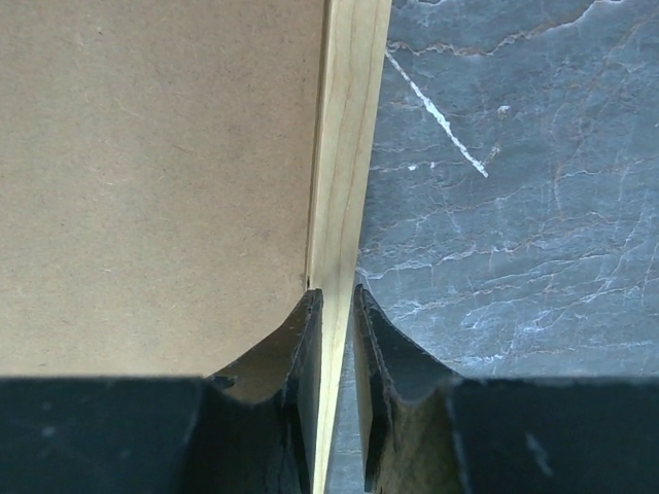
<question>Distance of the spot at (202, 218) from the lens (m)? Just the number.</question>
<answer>0.147</answer>
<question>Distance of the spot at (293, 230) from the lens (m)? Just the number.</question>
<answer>0.154</answer>
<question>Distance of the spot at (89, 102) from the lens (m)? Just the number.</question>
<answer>0.125</answer>
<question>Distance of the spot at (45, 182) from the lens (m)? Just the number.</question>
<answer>0.135</answer>
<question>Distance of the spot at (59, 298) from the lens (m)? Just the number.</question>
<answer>0.157</answer>
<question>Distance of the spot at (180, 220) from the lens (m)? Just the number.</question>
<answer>0.147</answer>
